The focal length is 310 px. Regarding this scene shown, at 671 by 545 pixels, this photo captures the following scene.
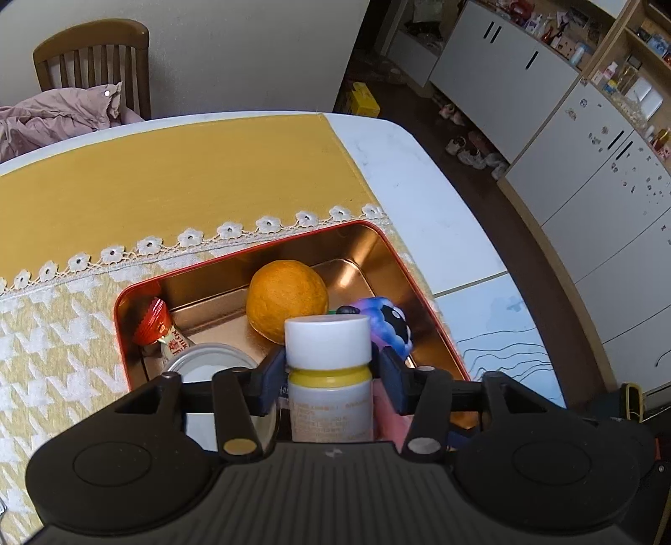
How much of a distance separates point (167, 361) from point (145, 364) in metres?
0.029

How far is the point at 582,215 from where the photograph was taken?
4.200 ft

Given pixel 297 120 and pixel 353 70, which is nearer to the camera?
pixel 297 120

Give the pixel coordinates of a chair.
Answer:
(92, 63)

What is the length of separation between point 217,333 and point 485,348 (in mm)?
236

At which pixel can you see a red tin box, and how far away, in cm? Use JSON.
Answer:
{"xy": [390, 252], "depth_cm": 21.3}

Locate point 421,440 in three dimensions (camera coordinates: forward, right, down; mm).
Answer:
(61, 20, 35)

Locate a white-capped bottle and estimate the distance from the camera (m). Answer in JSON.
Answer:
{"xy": [329, 377], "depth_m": 0.123}

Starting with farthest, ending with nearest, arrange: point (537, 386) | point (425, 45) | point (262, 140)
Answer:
1. point (425, 45)
2. point (262, 140)
3. point (537, 386)

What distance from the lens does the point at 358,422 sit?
4.87 inches

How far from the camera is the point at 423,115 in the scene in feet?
6.436

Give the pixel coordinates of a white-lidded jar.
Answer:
(210, 369)

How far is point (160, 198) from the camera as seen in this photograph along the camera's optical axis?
25.2cm

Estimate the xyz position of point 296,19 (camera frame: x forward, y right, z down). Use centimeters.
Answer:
(74.0, -11.5, -83.1)

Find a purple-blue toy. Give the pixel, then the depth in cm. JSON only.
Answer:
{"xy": [388, 325], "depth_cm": 18.5}

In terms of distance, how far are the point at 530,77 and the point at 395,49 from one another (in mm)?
1359

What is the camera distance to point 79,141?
25.7cm

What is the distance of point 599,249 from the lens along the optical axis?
122.8 centimetres

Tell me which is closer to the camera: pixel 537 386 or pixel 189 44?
pixel 537 386

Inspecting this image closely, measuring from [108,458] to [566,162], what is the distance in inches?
76.44

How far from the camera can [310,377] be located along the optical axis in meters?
0.124

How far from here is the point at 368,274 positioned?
0.817 ft
